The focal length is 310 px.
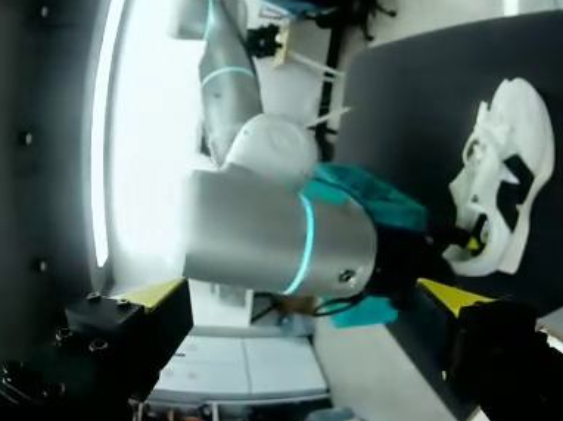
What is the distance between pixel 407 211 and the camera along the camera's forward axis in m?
0.573

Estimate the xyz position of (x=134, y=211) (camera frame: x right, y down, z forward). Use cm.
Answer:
(-172.9, 5.2, 339.4)

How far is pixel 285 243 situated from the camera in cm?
25.1

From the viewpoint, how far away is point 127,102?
9.569 feet

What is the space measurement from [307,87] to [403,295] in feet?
10.612

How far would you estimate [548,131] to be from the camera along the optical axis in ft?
0.935

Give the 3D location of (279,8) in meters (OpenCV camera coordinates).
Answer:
(-0.044, -1.610, 2.111)

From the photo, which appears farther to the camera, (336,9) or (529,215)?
(336,9)

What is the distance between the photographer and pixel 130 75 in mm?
2817

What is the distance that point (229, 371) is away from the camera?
2.919 m

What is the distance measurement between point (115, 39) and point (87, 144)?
1.138 metres

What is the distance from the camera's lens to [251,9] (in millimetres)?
2765

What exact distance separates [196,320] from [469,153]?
364.4 centimetres

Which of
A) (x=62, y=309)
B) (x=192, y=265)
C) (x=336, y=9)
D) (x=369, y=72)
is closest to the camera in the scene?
(x=192, y=265)

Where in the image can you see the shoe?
(503, 161)

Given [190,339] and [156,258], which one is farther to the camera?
[156,258]

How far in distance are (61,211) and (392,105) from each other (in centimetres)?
361.1

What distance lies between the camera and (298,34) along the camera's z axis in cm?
292.6
